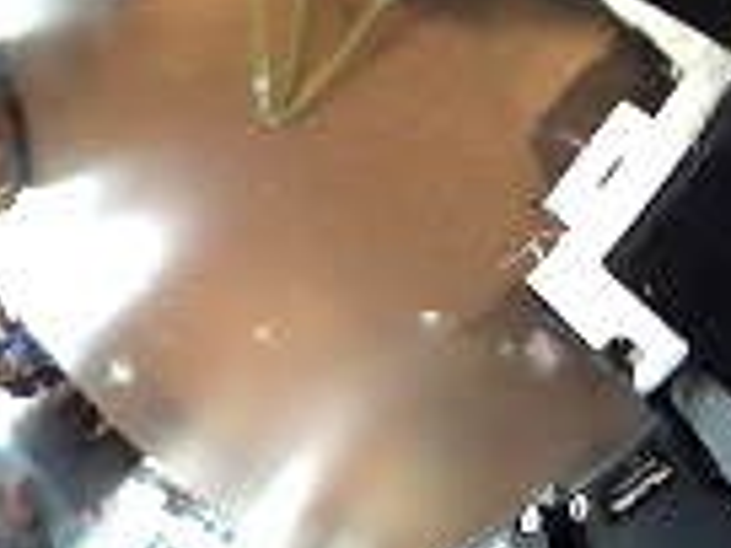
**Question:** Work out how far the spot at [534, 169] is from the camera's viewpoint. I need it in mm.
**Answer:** 68 mm

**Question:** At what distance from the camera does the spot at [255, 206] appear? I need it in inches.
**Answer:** 4.2 in

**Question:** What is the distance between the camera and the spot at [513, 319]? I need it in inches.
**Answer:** 3.4 in

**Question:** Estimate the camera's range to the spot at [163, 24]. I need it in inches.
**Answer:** 3.5 in

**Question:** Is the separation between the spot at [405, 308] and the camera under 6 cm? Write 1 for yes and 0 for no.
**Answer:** 0

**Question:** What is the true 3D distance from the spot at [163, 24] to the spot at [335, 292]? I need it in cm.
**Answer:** 8.6 cm

